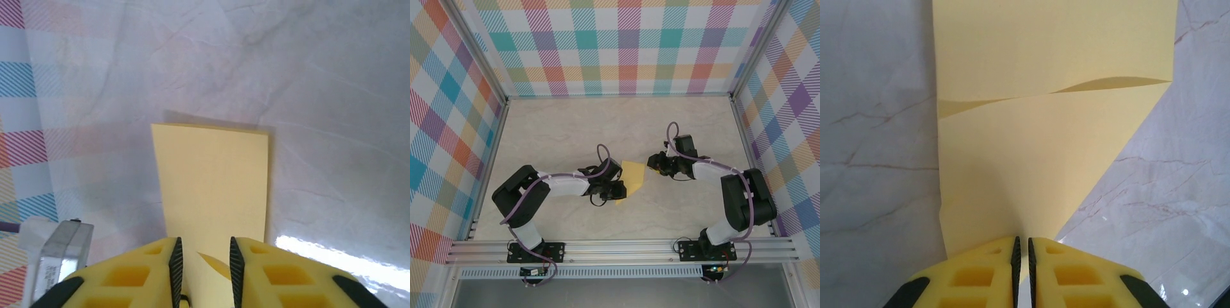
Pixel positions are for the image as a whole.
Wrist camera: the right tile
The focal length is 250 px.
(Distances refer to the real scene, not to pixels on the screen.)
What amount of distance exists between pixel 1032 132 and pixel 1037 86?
1.5 centimetres

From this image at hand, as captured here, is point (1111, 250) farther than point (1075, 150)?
Yes

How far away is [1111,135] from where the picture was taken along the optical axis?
106mm

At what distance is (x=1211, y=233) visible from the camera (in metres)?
0.194

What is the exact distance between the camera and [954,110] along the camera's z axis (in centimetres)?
7.0

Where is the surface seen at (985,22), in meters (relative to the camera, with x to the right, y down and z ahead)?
(-0.010, -0.036, 0.069)

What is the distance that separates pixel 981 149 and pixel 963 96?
0.016 meters

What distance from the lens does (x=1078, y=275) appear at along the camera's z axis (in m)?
0.070

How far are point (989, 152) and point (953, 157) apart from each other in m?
0.011

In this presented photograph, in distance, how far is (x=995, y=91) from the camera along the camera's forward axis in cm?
7.4

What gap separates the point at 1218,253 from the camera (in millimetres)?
214

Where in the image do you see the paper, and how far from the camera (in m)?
[1044, 128], 0.086 m

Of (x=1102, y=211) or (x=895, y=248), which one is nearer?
(x=895, y=248)

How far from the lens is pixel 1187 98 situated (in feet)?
0.427

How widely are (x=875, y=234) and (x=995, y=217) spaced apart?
0.036 m

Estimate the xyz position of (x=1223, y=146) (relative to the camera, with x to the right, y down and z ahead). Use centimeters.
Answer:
(13.7, -0.6, 16.8)

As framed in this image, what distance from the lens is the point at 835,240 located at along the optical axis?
6.3cm

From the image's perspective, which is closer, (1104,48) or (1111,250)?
(1104,48)
